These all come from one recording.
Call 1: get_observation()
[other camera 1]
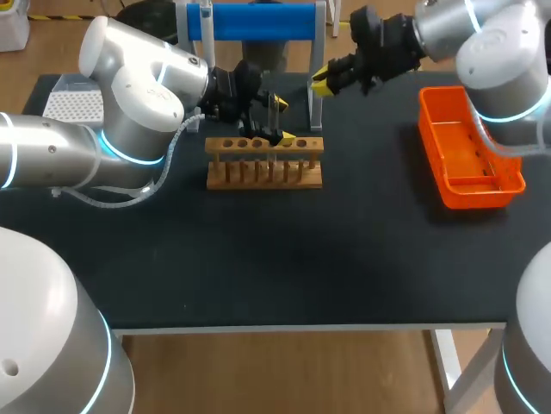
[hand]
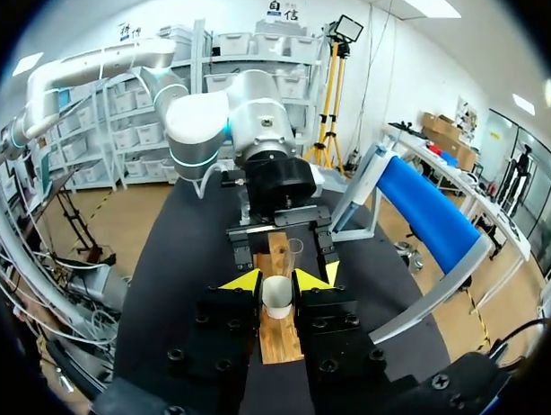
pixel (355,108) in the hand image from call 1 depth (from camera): 2.14 m
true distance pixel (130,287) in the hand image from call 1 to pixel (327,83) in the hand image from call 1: 1.88 m
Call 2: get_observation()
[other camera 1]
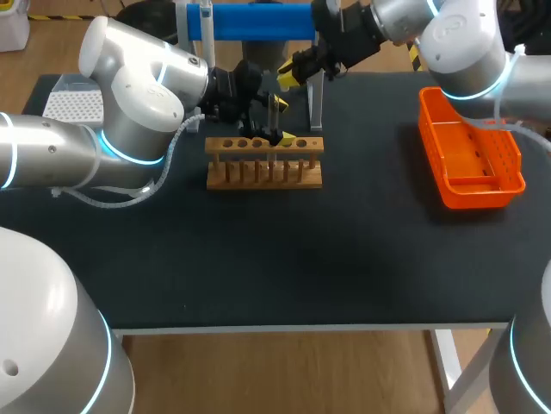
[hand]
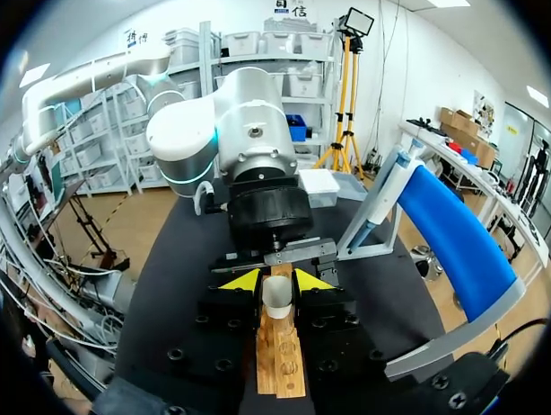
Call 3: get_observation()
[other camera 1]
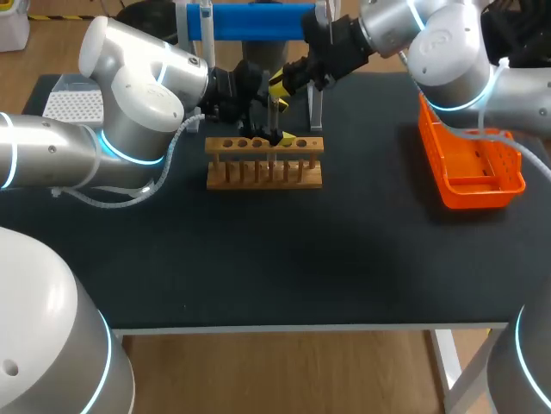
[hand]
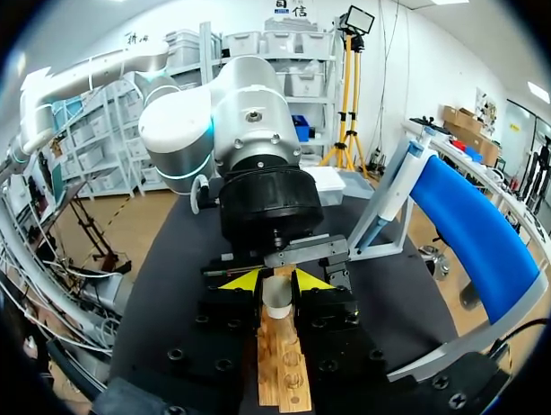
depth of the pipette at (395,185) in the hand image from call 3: 0.22 m
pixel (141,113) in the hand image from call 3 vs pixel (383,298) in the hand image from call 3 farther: pixel (141,113) in the hand image from call 3
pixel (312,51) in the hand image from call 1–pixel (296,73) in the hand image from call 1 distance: 0.35 m
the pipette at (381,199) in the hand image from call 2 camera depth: 0.25 m
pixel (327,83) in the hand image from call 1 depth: 1.41 m
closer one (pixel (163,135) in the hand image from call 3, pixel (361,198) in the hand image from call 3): pixel (163,135) in the hand image from call 3
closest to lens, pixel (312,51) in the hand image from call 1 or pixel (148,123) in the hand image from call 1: pixel (312,51) in the hand image from call 1
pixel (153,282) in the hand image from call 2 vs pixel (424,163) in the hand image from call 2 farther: pixel (153,282) in the hand image from call 2
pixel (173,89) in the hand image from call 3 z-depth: 0.31 m
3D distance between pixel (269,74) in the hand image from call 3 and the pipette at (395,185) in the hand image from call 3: 0.22 m
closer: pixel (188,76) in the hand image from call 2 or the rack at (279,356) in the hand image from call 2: the rack at (279,356) in the hand image from call 2
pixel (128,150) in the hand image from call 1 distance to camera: 1.61 m
